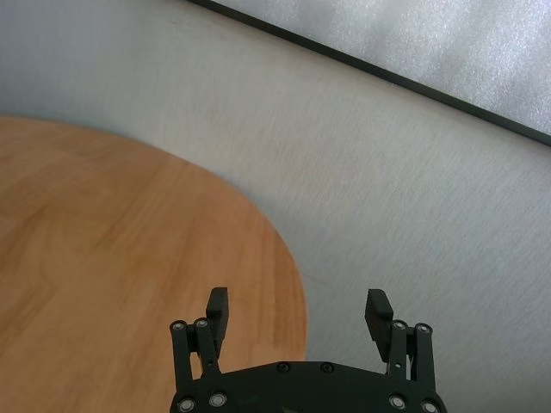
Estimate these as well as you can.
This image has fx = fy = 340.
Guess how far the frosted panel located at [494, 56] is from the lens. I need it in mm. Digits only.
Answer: 407
